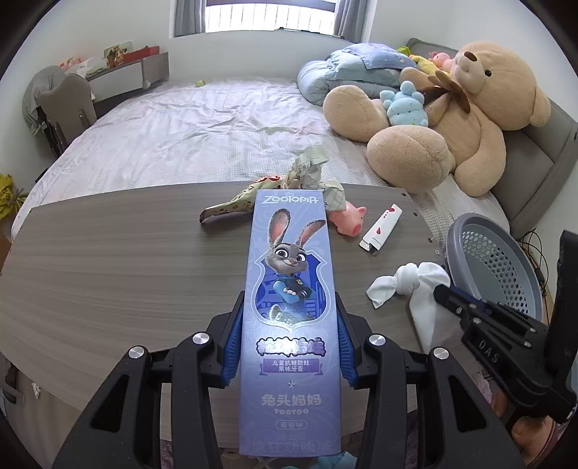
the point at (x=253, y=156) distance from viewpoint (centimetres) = 52.8
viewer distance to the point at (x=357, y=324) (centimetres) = 8.9
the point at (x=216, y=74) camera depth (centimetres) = 121.7
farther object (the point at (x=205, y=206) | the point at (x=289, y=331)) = point at (x=205, y=206)
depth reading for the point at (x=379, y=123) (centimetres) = 62.1
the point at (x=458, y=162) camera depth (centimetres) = 63.2
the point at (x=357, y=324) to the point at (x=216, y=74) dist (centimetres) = 178.5
